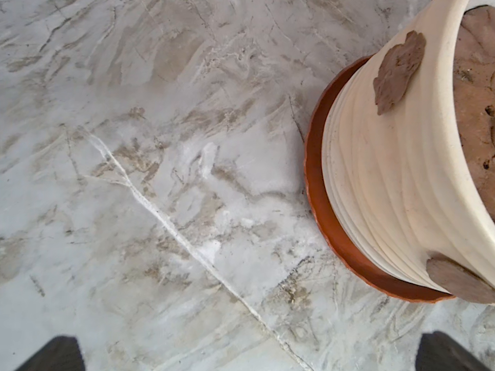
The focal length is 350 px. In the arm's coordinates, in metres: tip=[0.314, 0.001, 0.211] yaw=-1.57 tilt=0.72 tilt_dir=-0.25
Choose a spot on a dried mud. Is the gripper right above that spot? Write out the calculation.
Dried mud: at (400, 71)
Spot straight below the gripper: (200, 277)
Error right in the image ~ 0.090 m
Error up in the image ~ 0.109 m
Image right, in the arm's axes = (cos(yaw), sin(yaw)) = (cos(-1.57), sin(-1.57)) = (0.001, -1.000)
Image up, in the arm's axes = (-sin(yaw), cos(yaw)) = (1.000, 0.001)
Move = error right * image right + error up * image up = 0.090 * (0.001, -1.000) + 0.109 * (1.000, 0.001) = (0.109, -0.090) m
Goal = tip + move = (0.314, 0.001) + (0.109, -0.090) = (0.423, -0.089) m
Distance to move = sqrt(0.109**2 + (-0.090)**2) = 0.141 m
Lined up (within 0.02 m)? 0.141 >= 0.02, so no
